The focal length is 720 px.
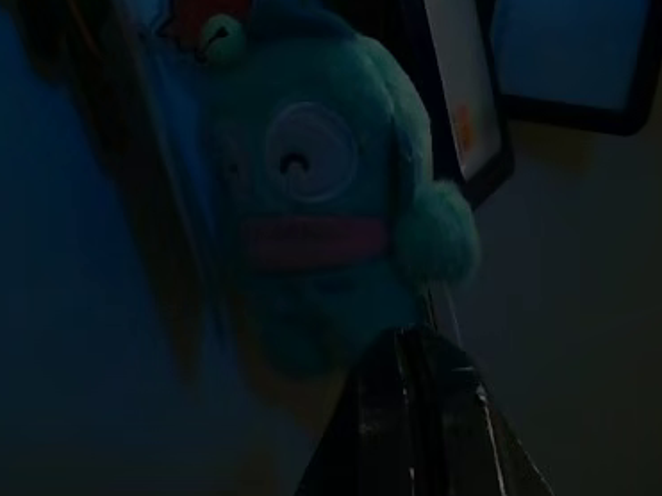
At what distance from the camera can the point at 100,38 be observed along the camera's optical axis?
172mm

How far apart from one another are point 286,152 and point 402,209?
1.24 inches

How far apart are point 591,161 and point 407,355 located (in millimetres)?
215

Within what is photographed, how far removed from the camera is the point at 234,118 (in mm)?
181

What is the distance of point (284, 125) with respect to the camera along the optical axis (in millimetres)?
175

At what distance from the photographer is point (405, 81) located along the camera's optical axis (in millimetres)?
176

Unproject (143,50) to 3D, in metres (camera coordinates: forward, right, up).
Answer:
(0.188, -0.048, 0.051)

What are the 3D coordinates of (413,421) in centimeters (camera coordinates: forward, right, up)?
(8.4, 1.0, -2.0)

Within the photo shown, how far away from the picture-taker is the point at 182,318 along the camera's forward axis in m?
0.215

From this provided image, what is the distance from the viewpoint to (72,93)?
0.184 m

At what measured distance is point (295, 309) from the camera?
188mm

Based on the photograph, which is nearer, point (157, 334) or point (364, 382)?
point (364, 382)

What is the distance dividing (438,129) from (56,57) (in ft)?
0.326

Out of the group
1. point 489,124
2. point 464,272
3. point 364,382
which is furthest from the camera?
point 489,124

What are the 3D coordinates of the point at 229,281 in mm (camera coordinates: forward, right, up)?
(219, -31, -10)

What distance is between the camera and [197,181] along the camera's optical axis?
0.680ft

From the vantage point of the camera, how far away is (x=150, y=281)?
207mm

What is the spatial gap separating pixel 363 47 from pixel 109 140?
7.1 cm

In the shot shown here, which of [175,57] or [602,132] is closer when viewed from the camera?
[175,57]

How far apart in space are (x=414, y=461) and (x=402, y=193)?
101mm

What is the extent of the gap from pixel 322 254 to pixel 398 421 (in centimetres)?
9.7

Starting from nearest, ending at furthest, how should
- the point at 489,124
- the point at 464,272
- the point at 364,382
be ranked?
1. the point at 364,382
2. the point at 464,272
3. the point at 489,124
